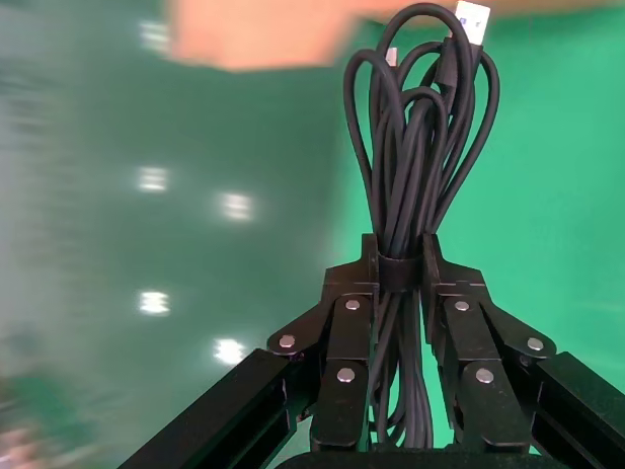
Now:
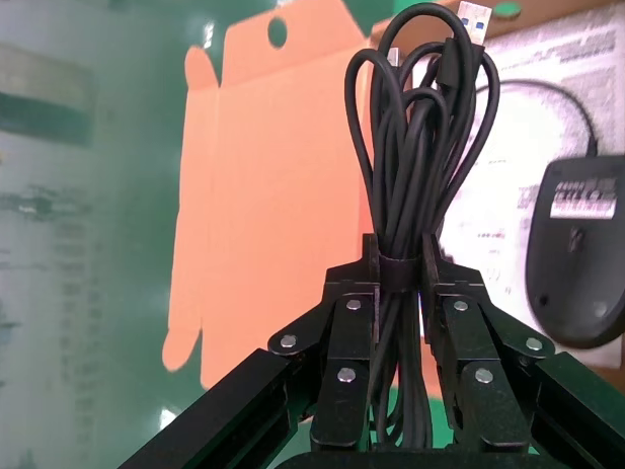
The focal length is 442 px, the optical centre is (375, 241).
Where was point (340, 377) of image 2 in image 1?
on the gripper
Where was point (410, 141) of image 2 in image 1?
moved
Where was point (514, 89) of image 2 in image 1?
out of view
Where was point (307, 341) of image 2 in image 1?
on the gripper
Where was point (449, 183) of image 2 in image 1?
on the gripper
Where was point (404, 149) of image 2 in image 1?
moved
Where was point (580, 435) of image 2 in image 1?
on the gripper
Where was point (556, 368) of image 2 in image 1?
on the gripper
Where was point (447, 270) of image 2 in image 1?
on the gripper
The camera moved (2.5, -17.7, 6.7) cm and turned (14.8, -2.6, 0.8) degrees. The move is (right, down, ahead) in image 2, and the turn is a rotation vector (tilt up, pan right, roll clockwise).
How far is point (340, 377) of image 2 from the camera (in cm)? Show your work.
Match in image 1: it moves with the camera, so can't triangulate
Estimated depth ≈ 9.5 cm
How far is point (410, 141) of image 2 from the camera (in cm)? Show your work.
Match in image 1: it moved, so can't triangulate
Estimated depth ≈ 14.8 cm
